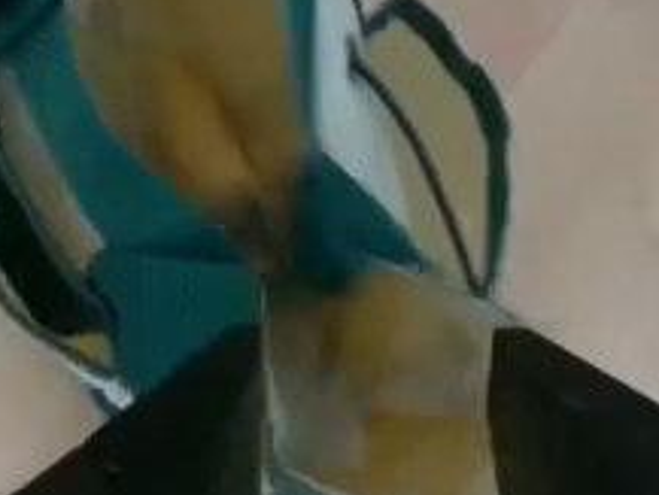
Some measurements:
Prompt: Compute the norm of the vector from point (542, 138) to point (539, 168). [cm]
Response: 1.1cm.

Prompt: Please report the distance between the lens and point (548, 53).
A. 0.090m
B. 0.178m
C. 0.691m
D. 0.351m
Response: D

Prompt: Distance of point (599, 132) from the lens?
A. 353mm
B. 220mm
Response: A

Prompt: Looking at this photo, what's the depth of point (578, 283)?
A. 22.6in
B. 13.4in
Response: B

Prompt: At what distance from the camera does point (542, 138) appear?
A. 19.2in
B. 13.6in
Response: B

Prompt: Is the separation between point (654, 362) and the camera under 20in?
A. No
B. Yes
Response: B

